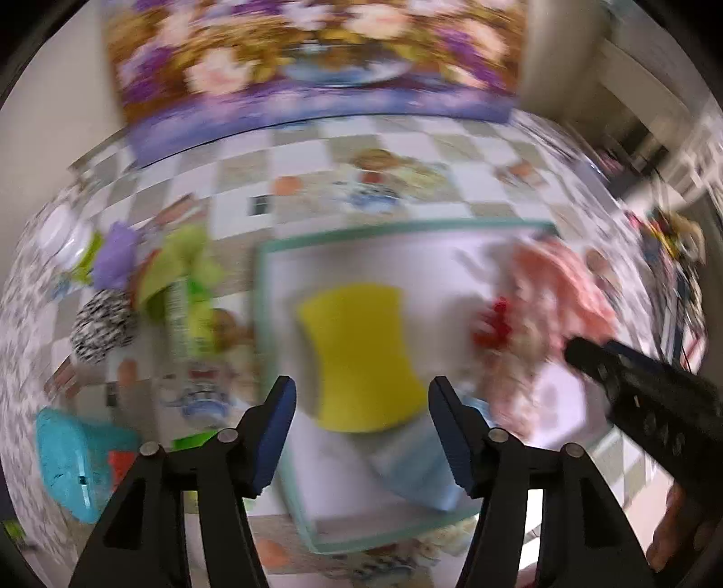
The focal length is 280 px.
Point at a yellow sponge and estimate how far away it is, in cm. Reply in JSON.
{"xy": [359, 357], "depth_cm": 17.6}
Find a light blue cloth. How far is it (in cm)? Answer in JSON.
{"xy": [415, 470], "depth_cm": 16.7}
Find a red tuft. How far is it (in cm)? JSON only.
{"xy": [492, 321], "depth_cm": 19.9}
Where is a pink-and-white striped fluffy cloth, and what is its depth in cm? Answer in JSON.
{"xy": [560, 289], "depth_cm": 19.0}
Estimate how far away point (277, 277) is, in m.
0.222
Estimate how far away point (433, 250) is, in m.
0.242
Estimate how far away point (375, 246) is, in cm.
23.5
